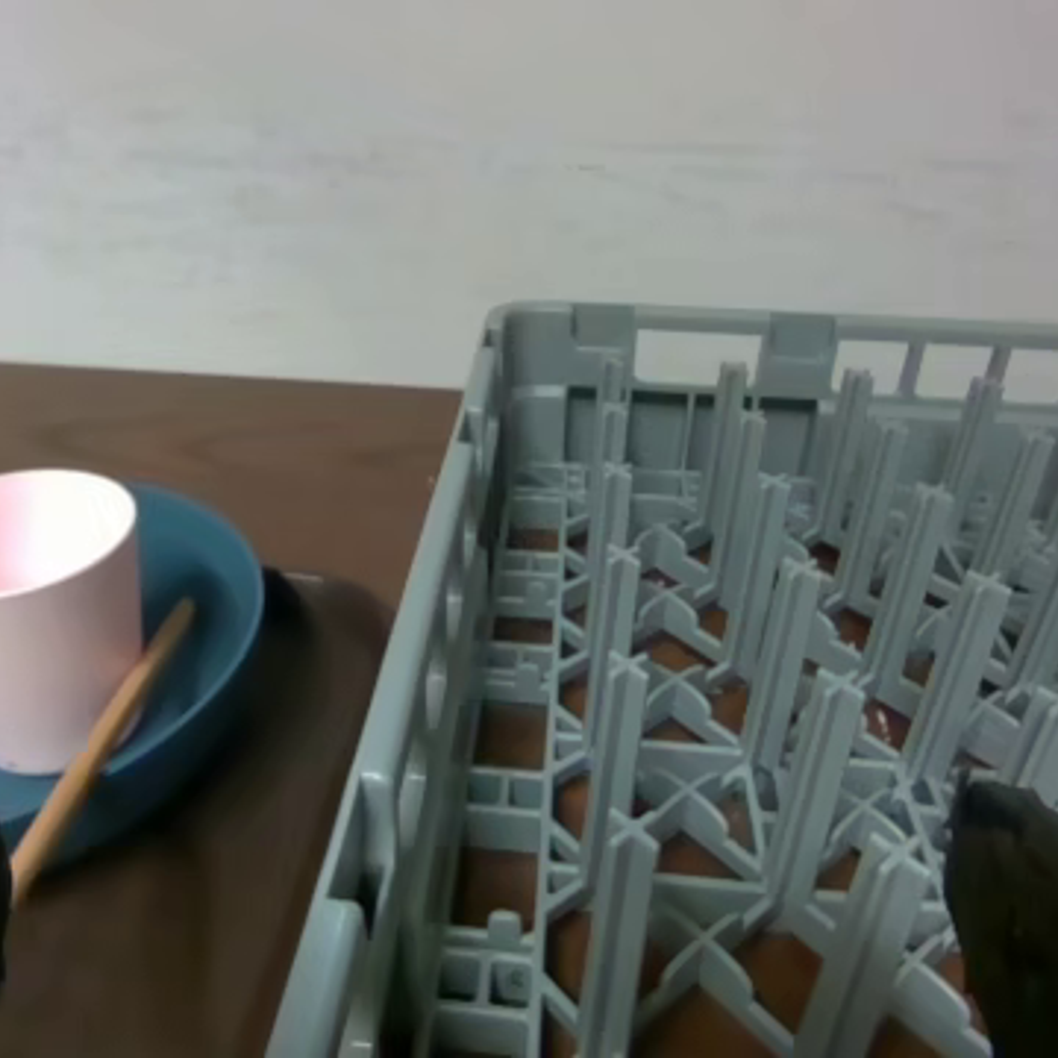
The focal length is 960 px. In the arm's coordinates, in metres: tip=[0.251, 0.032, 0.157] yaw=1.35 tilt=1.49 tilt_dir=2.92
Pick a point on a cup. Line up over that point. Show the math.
Cup: at (10, 556)
Where the gripper would land: below the image
Error right in the image ≈ -0.154 m
Error up in the image ≈ 0.210 m
Image right, in the arm's axes = (cos(yaw), sin(yaw)) = (cos(1.35), sin(1.35)) = (0.219, 0.976)
Image up, in the arm's axes = (-sin(yaw), cos(yaw)) = (-0.976, 0.219)
Move = error right · image right + error up · image up = -0.154 · (0.219, 0.976) + 0.210 · (-0.976, 0.219) = (-0.239, -0.104) m
Target = tip + move = (0.251, 0.032) + (-0.239, -0.104) = (0.012, -0.072) m
Length of the move = √((-0.239)² + (-0.104)²) = 0.261 m
Lined up already (within 0.02 m)? 0.261 ≥ 0.02, so no
